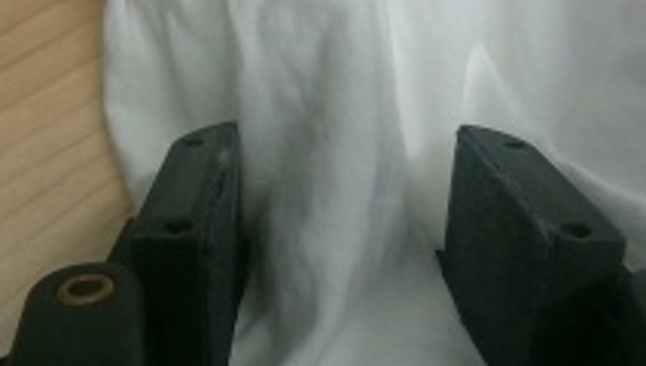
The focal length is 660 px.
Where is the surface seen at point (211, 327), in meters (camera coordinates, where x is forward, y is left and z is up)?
(0.077, 0.013, -0.017)

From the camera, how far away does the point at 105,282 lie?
7.0 centimetres

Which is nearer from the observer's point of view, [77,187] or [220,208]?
[220,208]

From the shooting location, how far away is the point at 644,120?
0.424 feet

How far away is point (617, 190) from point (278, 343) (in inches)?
2.58

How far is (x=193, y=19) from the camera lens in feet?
0.36

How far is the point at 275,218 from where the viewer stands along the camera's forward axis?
0.10 metres

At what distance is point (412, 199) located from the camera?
0.354ft

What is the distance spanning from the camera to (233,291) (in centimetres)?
9.0

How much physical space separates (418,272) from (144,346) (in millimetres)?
50

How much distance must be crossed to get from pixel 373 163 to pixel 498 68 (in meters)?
0.05

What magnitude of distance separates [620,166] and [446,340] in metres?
0.05

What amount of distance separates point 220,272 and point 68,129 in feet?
0.18

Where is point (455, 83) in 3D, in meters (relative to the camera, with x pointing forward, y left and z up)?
(0.121, -0.024, 0.018)

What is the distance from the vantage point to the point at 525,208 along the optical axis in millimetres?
77

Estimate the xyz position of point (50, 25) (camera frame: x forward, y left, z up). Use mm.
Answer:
(130, 55, 32)

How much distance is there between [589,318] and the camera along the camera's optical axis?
7.5 cm

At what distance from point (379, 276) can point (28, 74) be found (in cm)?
7.8

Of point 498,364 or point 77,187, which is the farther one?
point 77,187

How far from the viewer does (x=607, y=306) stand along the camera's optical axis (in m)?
0.07
